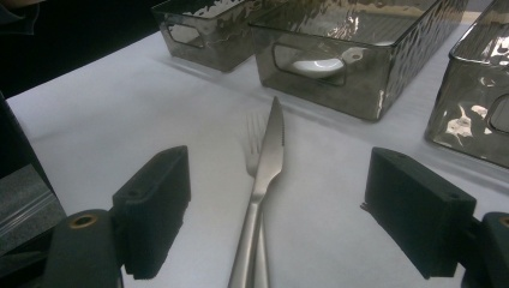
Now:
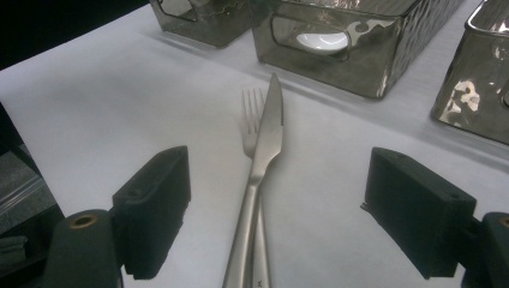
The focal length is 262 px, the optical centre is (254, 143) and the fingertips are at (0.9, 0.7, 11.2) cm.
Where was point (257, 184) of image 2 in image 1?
[258, 201]
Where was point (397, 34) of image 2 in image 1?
[389, 61]
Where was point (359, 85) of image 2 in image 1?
[356, 108]
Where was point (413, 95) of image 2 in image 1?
[408, 117]
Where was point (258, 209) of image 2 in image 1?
[260, 225]
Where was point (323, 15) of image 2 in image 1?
[320, 44]
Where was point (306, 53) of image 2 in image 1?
[306, 78]
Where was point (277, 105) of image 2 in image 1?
[279, 126]
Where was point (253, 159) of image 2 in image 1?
[256, 177]
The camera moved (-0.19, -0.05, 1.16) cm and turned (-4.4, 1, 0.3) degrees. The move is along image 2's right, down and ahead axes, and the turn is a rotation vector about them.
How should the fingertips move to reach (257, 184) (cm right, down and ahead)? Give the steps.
Match in image 1: (258, 201)
Lens distortion: small
Without the rotation = (258, 201) rotated by (4.4, -1, -0.3) degrees = (254, 180)
Disparity in y = 180 - 184 = -4 px, too small to triangulate
Depth by eye ≈ 18.3 cm
Right of the camera = (x - centre x) × depth / focal length = (257 - 254) × 18.3 / 262 = 0.2 cm
Down from the camera = (y - centre y) × depth / focal length = (184 - 143) × 18.3 / 262 = 2.9 cm
From the fingertips = (right, down, depth) - fingertips = (0.2, 2.9, 18.3) - (0.9, 0.7, 11.2) = (-0.7, 2.2, 7.1) cm
Would the fingertips close on that exact spot? no
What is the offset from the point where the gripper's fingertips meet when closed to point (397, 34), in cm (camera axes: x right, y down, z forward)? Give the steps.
Match in image 1: (389, 61)
Lens distortion: small
Without the rotation = (389, 61) rotated by (4.4, -1, -0.3) degrees = (386, 38)
Disparity in x = 386 - 397 = -11 px
Pixels from centre = 386 - 254 = 132 px
Depth = (focal length × move right - pixels from centre × move ahead) / disparity = (262 × (-0.19) - 132 × 1.16) / (-11) = (-49.78 - 153.12) / (-11) = -202.9 / (-11) = 18.4 cm
Right of the camera ≈ 10.2 cm
Down from the camera ≈ -7.8 cm
From the fingertips = (right, down, depth) - fingertips = (10.2, -7.8, 18.4) - (0.9, 0.7, 11.2) = (9.3, -8.5, 7.2) cm
Would the fingertips close on that exact spot? no
